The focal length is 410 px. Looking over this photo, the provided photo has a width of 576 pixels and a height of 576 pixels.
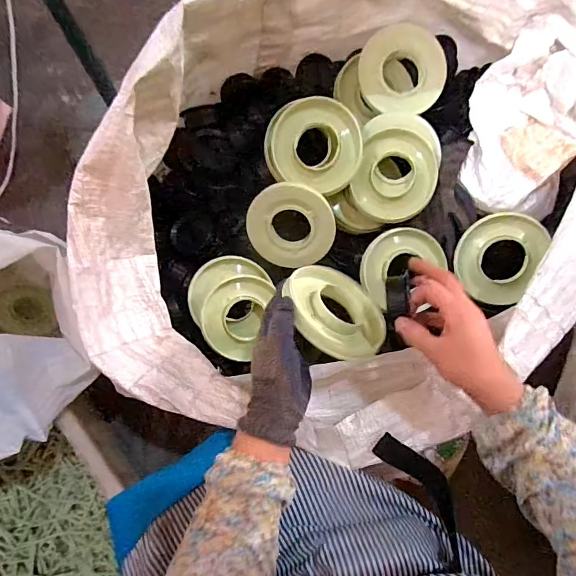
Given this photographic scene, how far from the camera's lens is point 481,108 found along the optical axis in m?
0.622

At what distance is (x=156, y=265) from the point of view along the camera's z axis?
60.2cm

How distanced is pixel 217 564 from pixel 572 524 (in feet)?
1.008

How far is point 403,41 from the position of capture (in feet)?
2.211

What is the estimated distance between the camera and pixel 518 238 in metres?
0.585

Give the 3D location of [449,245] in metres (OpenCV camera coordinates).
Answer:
(0.246, -0.058, 0.617)

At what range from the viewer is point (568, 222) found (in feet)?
1.632

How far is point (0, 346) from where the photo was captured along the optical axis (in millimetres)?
688

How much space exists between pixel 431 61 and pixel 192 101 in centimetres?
36.7

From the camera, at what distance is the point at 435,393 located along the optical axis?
0.482m

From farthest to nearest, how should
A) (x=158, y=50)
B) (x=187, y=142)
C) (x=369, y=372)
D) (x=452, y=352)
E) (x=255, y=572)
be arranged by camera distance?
(x=187, y=142), (x=369, y=372), (x=158, y=50), (x=452, y=352), (x=255, y=572)

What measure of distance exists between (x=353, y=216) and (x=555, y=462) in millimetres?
453

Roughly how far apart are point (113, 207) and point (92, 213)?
0.025 metres

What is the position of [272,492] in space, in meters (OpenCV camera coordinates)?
(-0.014, 0.190, 0.352)

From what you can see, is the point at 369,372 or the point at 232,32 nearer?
the point at 369,372

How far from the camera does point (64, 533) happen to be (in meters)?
0.797

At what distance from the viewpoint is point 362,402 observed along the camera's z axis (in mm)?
536

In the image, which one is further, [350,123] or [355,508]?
[350,123]

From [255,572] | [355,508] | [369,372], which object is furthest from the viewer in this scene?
[369,372]

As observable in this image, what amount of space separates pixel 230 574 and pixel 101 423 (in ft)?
2.113

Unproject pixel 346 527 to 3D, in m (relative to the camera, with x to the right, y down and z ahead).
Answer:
(0.065, 0.268, 0.414)

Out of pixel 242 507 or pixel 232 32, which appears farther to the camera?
pixel 232 32

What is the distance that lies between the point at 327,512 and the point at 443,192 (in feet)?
1.525
